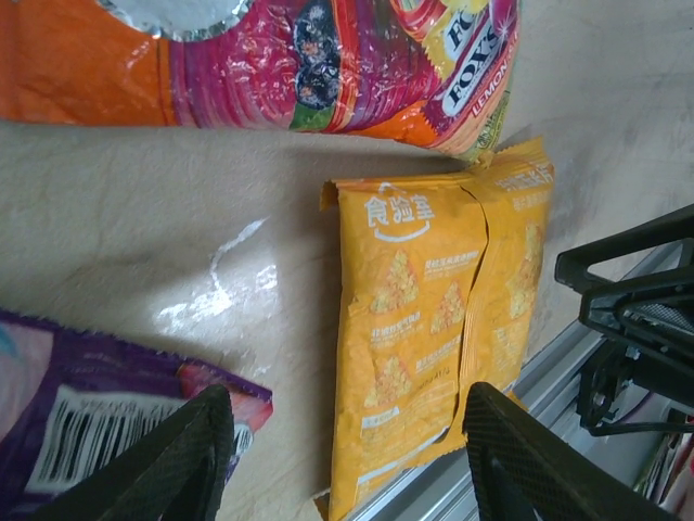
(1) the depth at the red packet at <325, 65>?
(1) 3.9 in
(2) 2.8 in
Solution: 1
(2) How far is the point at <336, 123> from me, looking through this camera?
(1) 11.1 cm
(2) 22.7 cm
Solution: 1
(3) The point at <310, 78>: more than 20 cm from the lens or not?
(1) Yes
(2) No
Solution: 2
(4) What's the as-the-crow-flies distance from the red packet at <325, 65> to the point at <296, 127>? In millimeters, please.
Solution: 18 mm
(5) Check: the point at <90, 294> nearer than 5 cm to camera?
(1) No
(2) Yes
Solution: 1
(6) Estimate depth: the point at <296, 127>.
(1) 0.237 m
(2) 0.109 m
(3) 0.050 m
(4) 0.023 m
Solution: 2
